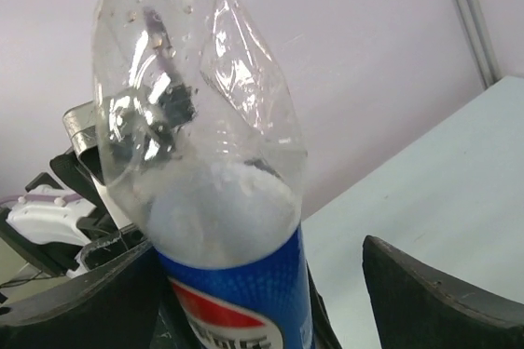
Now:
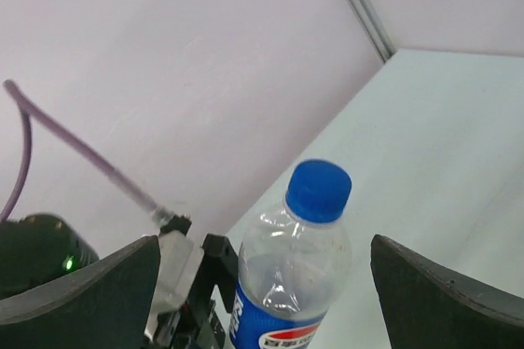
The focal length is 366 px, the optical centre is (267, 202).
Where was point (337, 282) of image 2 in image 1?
hidden
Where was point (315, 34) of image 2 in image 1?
[417, 47]
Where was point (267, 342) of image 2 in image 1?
moved
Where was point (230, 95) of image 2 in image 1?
[318, 95]
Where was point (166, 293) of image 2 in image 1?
hidden
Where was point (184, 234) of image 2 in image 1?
moved
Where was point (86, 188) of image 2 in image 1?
hidden
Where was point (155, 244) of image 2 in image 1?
on the gripper
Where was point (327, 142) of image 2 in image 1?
[408, 159]
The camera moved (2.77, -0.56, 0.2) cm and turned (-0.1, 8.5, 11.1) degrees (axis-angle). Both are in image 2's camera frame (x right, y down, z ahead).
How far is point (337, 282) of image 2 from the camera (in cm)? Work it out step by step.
In image 1: hidden, so can't triangulate
Depth ≈ 21.7 cm
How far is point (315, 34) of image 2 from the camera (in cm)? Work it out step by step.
In image 1: (417, 47)
Lens distortion: small
Without the rotation = (417, 47) rotated by (0.1, -8.5, -11.1) degrees = (327, 33)
Parallax in x = 327 - 315 = 12 px
Pixels from centre = 327 - 267 = 60 px
Depth = (focal length * move right - pixels from centre * move ahead) / parallax = (366 * 2.77 - 60 * 0.2) / 12 = (1013.82 - 12) / 12 = 1001.82 / 12 = 83.5 cm
